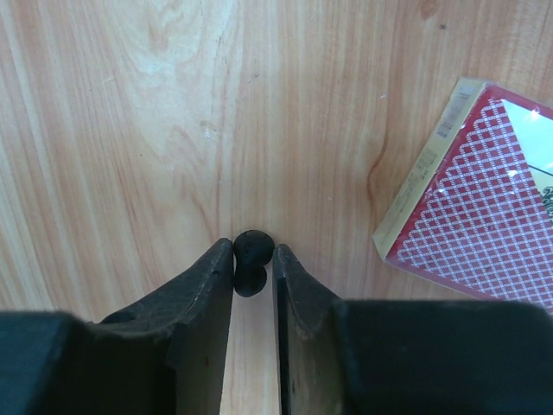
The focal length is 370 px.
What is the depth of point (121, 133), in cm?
14.1
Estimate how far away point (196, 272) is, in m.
0.109
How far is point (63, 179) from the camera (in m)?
0.150
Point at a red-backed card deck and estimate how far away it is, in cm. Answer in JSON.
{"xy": [526, 216], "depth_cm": 11.9}
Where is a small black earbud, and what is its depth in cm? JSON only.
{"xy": [252, 256], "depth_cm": 14.7}
